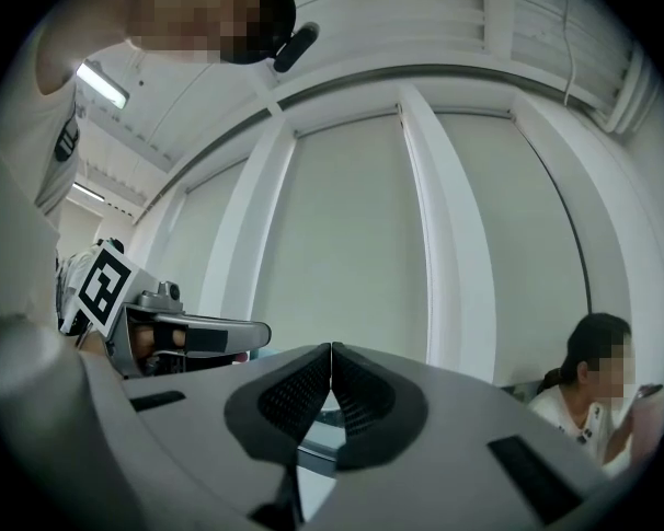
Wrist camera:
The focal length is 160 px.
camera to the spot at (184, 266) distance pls Roughly 110.2 centimetres.
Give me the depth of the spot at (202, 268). Around 98.6 centimetres.
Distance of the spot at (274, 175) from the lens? About 86.7 centimetres from the camera.
